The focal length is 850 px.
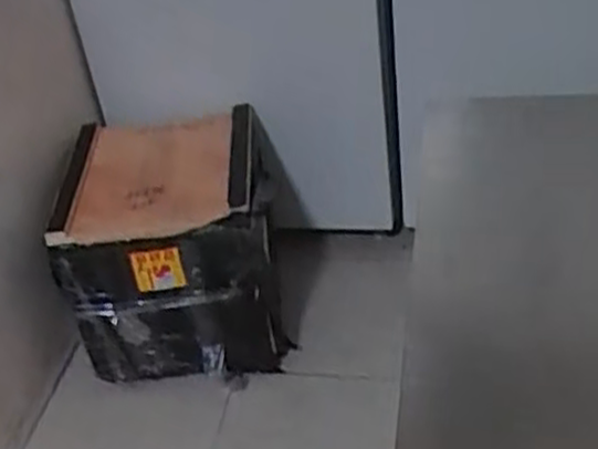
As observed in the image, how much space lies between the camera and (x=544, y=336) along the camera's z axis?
165.3cm

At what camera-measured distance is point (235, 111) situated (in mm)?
1911

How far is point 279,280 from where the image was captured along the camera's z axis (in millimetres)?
1811

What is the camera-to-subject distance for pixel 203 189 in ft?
5.830

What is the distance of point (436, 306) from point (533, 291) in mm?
247

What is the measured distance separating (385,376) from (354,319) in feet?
0.505

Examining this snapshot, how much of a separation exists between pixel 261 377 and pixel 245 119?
560 mm

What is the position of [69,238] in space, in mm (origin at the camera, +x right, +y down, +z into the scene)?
(-429, 26, 1587)

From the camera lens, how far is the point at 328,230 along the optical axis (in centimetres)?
206.3

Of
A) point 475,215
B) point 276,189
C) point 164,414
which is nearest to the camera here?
point 475,215

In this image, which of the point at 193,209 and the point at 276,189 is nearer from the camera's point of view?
the point at 193,209

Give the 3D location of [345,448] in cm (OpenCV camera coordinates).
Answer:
(8.8, 42.5, 161.2)

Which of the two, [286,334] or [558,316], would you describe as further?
[286,334]

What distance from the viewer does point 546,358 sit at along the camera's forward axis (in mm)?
1659

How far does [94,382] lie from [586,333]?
1.005m

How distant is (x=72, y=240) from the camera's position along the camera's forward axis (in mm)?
1604

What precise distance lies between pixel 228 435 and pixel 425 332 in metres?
0.484

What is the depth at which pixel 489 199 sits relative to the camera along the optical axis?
1.498 metres

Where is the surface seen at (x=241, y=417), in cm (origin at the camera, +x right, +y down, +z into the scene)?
(-11.4, 38.2, 168.3)

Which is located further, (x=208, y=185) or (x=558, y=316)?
(x=208, y=185)

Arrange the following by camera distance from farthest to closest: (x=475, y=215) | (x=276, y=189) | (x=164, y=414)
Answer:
(x=276, y=189)
(x=164, y=414)
(x=475, y=215)

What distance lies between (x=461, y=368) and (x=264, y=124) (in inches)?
27.71

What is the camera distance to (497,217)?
1522mm
